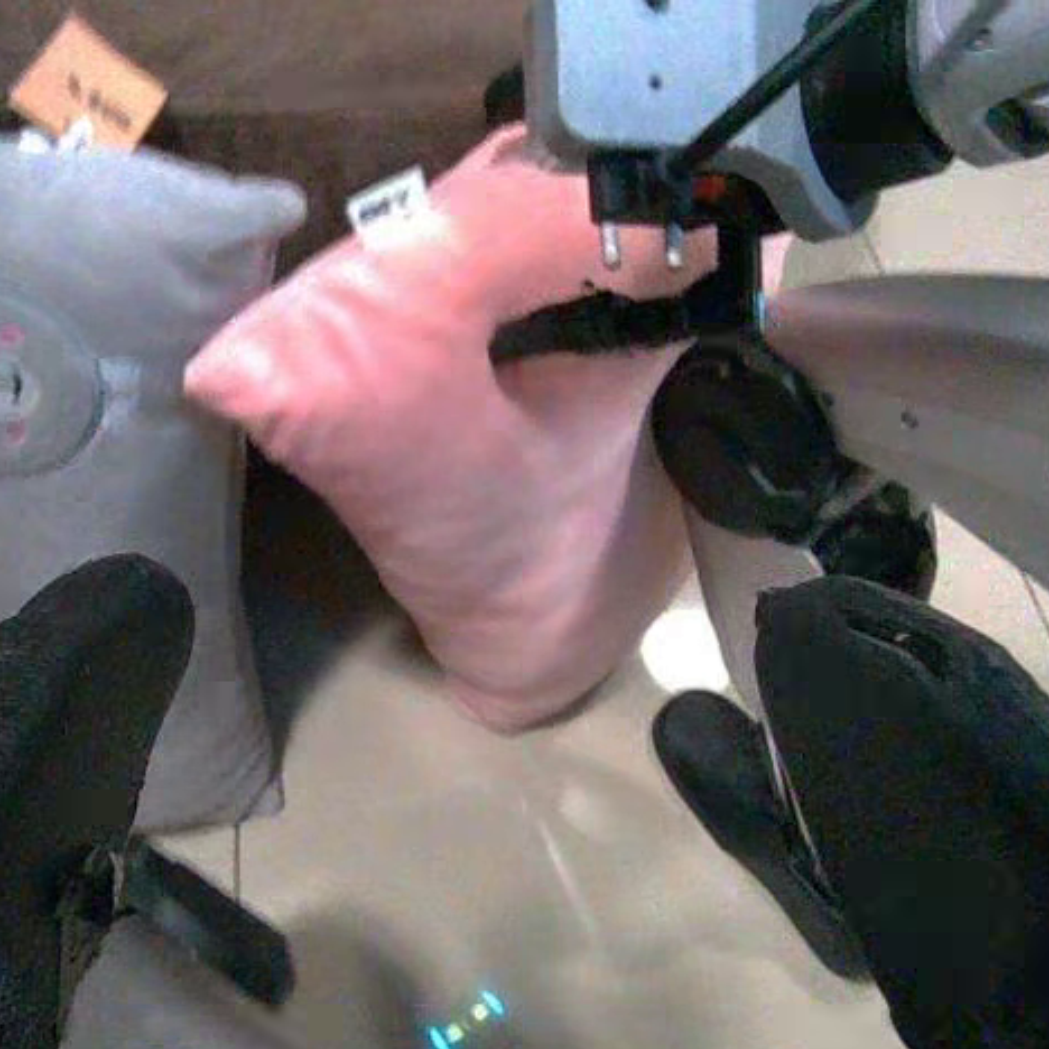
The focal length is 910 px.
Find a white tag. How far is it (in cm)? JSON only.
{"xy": [391, 202], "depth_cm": 33.0}
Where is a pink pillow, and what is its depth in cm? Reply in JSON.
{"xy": [505, 498], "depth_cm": 40.5}
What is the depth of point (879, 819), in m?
0.081
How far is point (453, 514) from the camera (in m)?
0.412
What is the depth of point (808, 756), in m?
0.092
